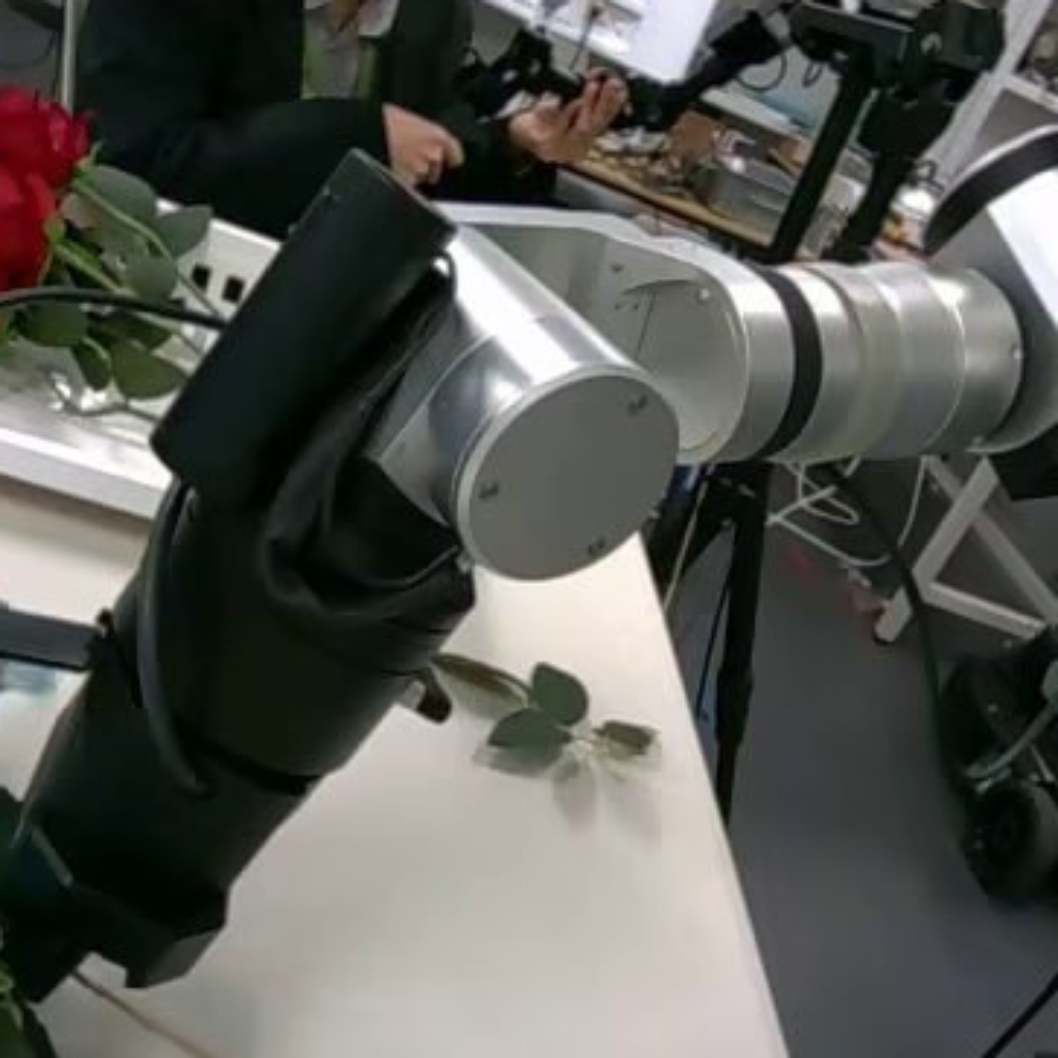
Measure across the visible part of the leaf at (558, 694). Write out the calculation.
Actual size ≈ 3.8 cm
Edges: (532, 677), (585, 713)
Size in the image = √((585 − 532)² + (713 − 677)²) = 64 px
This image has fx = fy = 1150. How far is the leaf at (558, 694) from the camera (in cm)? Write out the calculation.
Depth = focal length × actual size ÷ size in the image = 1150 × 3.8 ÷ 64 = 68.3 cm
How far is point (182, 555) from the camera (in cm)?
30.8
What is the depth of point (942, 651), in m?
2.860
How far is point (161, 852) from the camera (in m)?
0.324
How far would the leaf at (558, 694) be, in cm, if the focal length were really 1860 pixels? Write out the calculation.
Depth = focal length × actual size ÷ size in the image = 1860 × 3.8 ÷ 64 = 110.4 cm
